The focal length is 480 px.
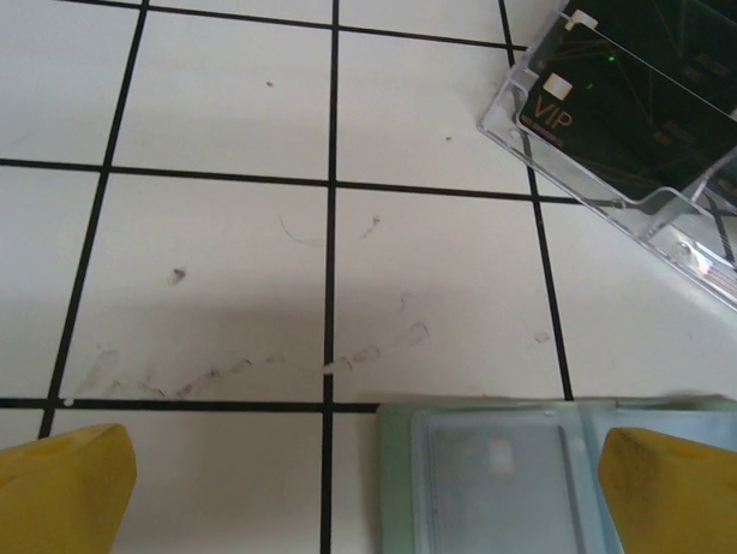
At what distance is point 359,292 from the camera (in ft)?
0.660

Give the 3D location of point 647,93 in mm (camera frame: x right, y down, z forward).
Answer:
(123, -81, 209)

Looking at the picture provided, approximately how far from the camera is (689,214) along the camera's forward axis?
0.797 feet

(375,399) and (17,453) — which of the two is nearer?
(17,453)

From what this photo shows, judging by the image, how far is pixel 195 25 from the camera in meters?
0.243

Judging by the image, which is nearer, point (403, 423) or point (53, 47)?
point (403, 423)

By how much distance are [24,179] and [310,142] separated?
0.124 m

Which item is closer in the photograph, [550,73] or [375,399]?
[375,399]

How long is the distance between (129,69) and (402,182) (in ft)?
0.473

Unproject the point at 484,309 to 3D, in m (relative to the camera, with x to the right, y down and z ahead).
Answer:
(0.050, 0.014, 0.207)

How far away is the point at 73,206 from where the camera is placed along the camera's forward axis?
0.196 meters

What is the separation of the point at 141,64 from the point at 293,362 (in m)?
0.166

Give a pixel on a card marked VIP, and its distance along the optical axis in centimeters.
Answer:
(631, 99), 21.3 centimeters

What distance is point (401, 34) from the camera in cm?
26.3

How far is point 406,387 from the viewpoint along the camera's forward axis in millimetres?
189

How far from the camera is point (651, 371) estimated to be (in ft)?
0.681

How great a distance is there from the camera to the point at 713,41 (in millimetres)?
196

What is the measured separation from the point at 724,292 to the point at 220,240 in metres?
0.236
